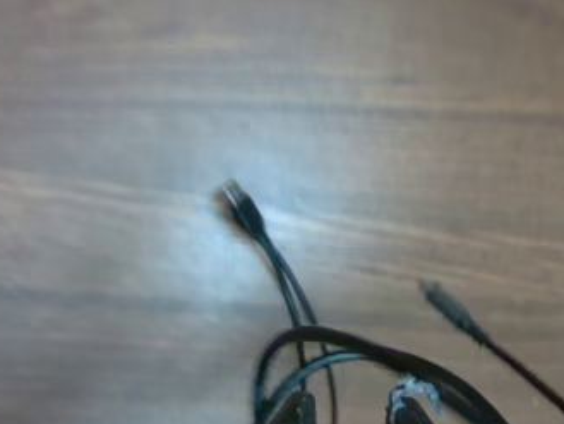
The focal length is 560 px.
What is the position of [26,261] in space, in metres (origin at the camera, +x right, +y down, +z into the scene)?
(-0.162, 0.032, 0.382)

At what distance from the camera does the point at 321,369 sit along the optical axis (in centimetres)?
41.7

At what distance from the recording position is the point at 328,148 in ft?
1.42

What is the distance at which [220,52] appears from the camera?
0.42 m

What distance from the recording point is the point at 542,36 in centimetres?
49.0

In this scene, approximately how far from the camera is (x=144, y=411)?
38.9 centimetres

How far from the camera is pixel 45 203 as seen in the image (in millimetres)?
388

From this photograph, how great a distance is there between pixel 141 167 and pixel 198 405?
17.0 cm

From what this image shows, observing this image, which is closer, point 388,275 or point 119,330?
point 119,330

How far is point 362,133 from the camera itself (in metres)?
0.44

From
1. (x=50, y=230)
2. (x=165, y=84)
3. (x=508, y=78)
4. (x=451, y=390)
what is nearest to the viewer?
(x=50, y=230)

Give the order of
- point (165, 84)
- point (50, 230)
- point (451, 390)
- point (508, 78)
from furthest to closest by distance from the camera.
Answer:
point (508, 78) > point (451, 390) > point (165, 84) > point (50, 230)

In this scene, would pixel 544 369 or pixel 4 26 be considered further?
pixel 544 369

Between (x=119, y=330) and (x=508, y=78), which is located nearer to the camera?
(x=119, y=330)

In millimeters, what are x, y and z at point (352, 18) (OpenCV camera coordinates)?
(57, -156, 448)

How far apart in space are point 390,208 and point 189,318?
0.17 meters

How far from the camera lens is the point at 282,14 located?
0.43 metres

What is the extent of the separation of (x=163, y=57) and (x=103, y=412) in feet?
0.81

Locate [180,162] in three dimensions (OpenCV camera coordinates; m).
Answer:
(-0.070, -0.035, 0.409)

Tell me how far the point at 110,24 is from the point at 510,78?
328 mm

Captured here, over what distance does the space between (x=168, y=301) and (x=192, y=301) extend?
16 millimetres

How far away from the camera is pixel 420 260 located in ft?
1.45

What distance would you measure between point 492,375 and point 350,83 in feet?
0.89
